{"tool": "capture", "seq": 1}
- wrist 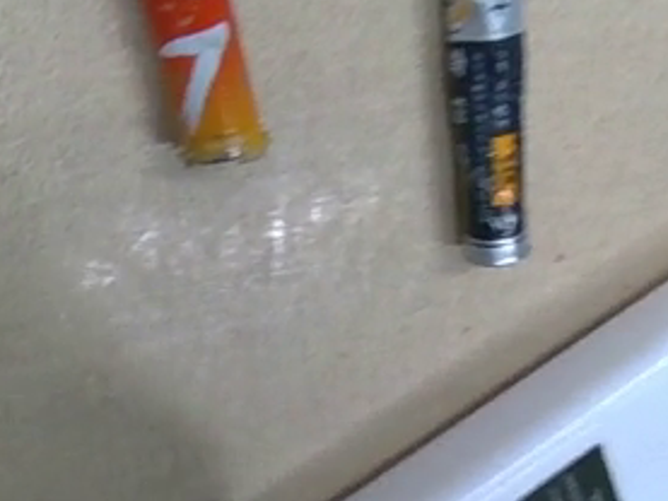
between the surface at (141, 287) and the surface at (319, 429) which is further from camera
surface at (319, 429)

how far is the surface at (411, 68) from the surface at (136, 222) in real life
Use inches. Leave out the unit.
1.7

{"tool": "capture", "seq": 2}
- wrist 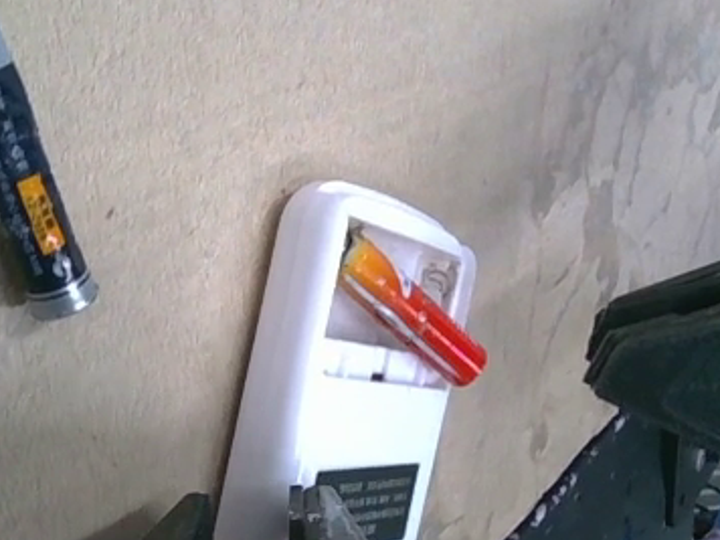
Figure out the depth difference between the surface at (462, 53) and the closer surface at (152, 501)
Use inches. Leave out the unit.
2.5

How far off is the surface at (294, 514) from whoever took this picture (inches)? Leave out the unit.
5.5

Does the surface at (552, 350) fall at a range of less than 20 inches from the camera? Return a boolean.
True

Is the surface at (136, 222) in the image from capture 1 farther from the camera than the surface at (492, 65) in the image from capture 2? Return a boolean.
False

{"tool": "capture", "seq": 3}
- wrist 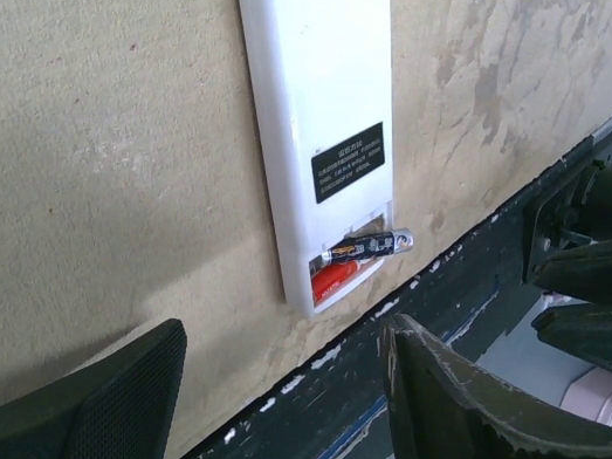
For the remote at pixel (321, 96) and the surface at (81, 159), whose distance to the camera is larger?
remote at pixel (321, 96)

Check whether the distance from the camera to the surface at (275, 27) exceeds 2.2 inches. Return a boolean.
True

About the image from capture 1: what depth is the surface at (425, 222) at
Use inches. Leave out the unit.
6.1

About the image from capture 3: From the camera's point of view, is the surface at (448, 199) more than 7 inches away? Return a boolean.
True

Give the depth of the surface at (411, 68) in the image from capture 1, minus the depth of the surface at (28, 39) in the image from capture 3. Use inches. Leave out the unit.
1.4

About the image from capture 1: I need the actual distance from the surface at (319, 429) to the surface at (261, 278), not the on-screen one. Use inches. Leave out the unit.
1.1

